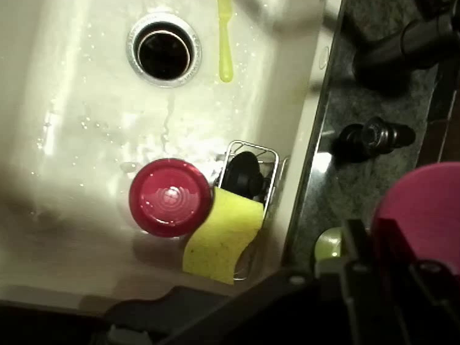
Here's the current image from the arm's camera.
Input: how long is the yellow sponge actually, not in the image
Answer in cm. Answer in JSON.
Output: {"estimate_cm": 11.3}
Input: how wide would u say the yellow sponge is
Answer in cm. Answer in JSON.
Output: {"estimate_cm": 6.5}
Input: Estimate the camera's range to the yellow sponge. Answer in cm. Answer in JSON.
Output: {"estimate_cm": 58.0}
